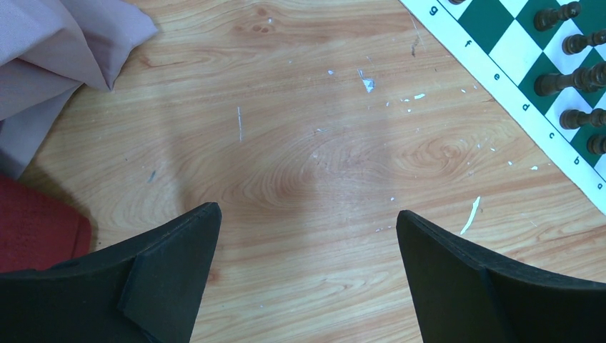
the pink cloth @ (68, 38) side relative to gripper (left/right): Left
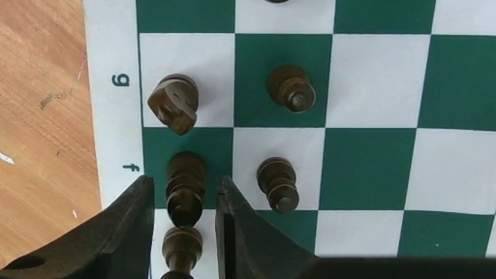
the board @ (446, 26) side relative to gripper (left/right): Right
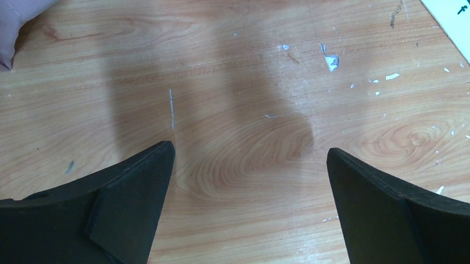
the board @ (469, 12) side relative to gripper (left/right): Right
